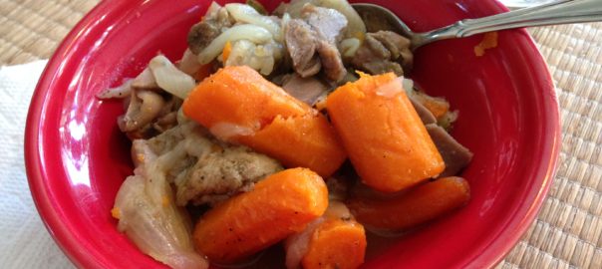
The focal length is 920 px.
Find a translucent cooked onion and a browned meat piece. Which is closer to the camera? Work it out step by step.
Translucent cooked onion: at (232, 37), depth ≈ 30.5 cm
Browned meat piece: at (223, 174), depth ≈ 26.9 cm
Compare the depths: 26.9 < 30.5
Answer: browned meat piece
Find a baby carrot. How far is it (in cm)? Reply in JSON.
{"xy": [265, 119], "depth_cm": 27.8}
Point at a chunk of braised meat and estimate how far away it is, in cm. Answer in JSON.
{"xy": [316, 42], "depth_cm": 30.2}
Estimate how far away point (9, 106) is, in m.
0.336
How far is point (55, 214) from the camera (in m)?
0.266
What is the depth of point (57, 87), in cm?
29.6
